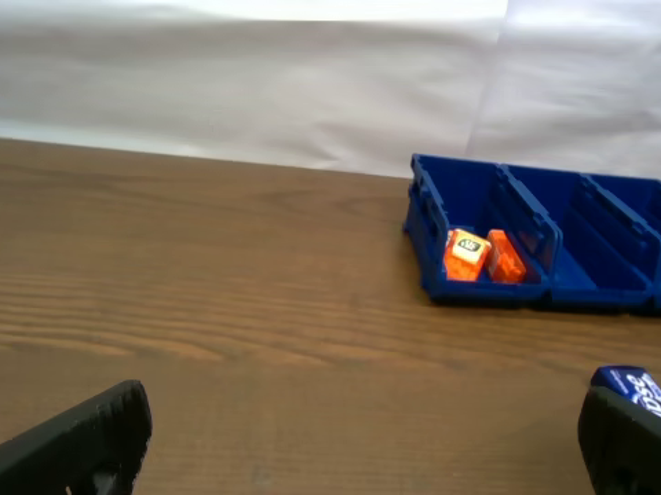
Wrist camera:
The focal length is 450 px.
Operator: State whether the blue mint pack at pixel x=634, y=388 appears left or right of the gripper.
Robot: right
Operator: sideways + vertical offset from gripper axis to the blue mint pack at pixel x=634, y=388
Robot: right 18.1 cm / down 14.8 cm
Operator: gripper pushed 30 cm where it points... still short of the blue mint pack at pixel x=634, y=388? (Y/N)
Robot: N
